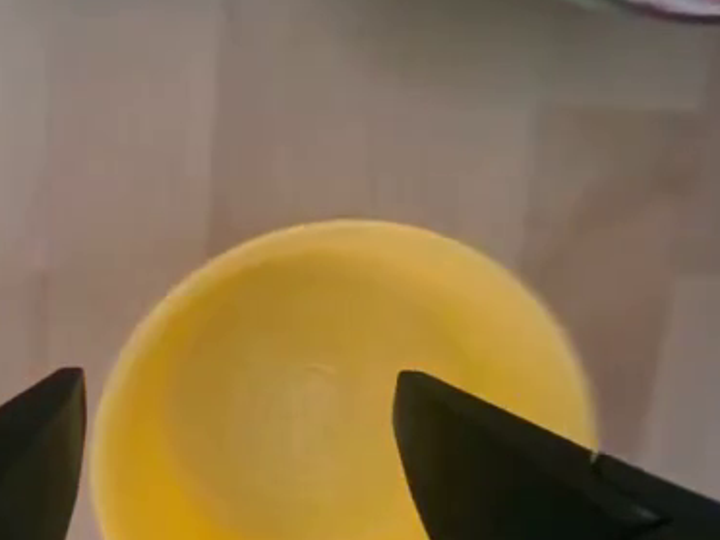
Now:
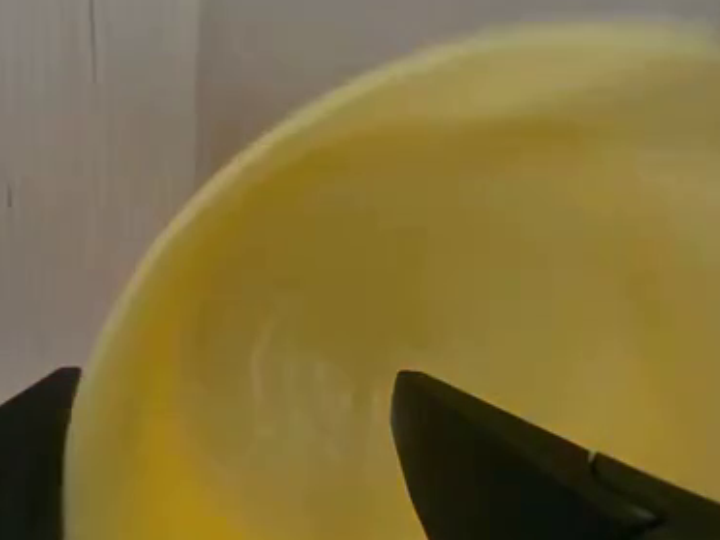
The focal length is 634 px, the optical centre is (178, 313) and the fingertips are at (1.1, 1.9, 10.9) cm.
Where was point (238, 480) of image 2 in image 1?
[225, 495]
